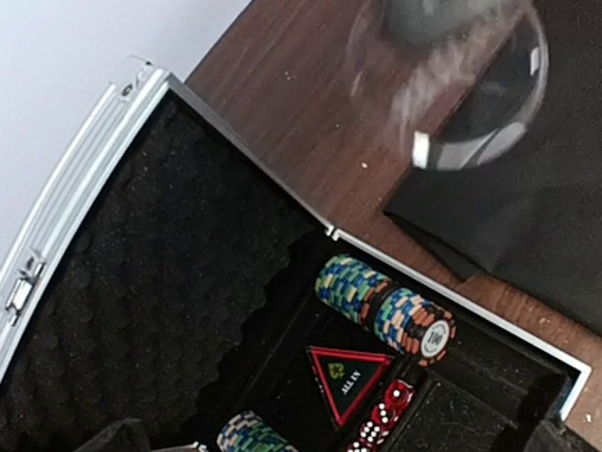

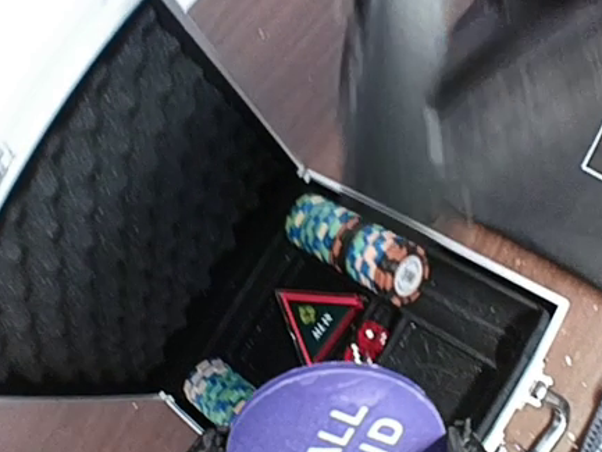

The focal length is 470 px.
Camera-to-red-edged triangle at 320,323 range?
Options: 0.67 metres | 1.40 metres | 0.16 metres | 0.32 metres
0.32 metres
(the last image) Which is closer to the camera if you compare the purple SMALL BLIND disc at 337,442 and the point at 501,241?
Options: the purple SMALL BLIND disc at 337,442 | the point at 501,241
the purple SMALL BLIND disc at 337,442
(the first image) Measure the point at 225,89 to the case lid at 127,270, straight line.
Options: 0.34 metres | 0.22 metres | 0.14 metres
0.34 metres
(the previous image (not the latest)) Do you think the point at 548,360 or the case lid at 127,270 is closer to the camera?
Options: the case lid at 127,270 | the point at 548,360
the case lid at 127,270
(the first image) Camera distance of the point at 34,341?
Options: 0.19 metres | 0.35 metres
0.19 metres
